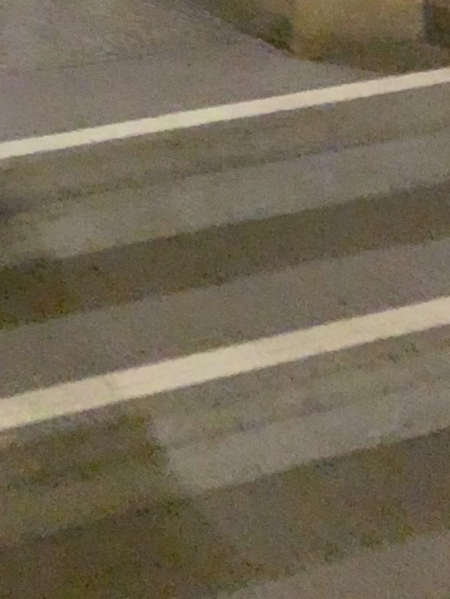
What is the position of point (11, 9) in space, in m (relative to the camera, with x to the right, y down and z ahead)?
(-0.36, -0.49, 1.92)

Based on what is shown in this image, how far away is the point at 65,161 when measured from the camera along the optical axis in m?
1.34

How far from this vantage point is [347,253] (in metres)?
1.39

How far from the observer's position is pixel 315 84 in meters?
1.46

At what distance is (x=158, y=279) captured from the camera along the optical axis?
1348 mm

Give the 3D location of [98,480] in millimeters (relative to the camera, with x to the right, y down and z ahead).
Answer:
(-131, 187, 1203)

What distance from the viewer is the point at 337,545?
1.16 meters

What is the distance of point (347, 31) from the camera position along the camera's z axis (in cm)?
165

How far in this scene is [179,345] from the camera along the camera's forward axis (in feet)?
3.98

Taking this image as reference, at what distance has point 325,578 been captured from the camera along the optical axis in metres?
1.12

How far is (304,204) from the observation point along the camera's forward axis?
1.50 metres
